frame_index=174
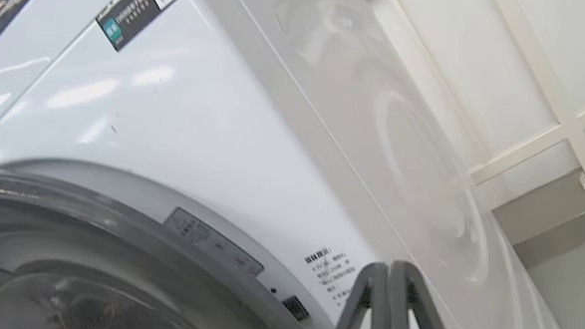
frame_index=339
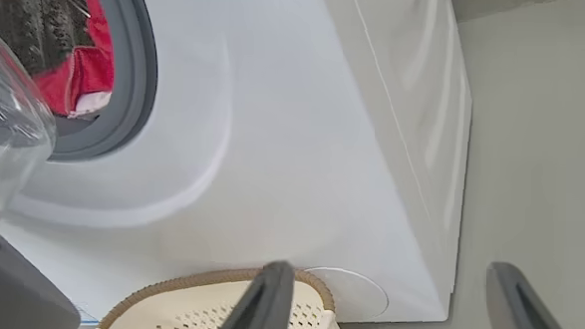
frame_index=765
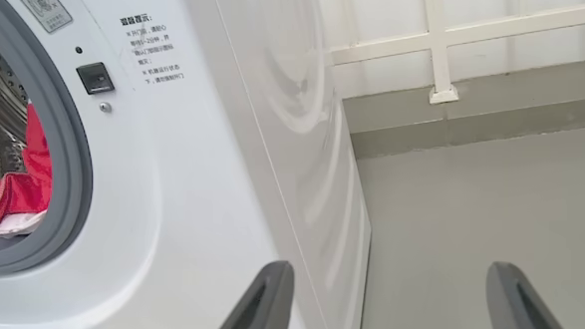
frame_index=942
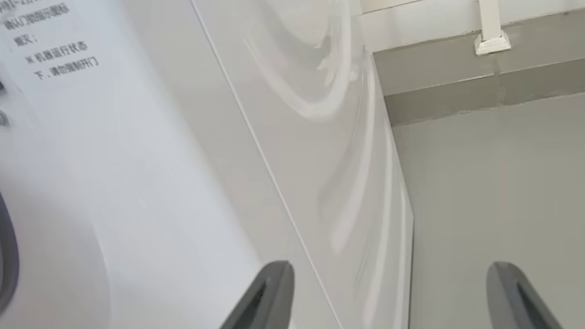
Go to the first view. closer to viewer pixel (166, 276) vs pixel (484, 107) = Pixel (166, 276)
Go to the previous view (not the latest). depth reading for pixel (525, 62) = 129.9 centimeters
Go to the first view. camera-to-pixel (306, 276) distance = 34.5 centimeters
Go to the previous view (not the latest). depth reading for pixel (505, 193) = 92.4 centimeters
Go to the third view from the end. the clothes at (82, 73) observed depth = 52.7 centimeters
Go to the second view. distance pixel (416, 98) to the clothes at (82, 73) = 32.4 centimeters
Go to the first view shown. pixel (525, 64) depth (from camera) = 116.4 centimeters
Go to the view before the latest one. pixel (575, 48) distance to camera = 125.3 centimeters
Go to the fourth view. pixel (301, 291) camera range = 28.8 centimeters
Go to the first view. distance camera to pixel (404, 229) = 38.3 centimeters
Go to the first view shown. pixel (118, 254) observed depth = 33.9 centimeters
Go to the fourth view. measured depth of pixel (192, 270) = 26.0 centimeters
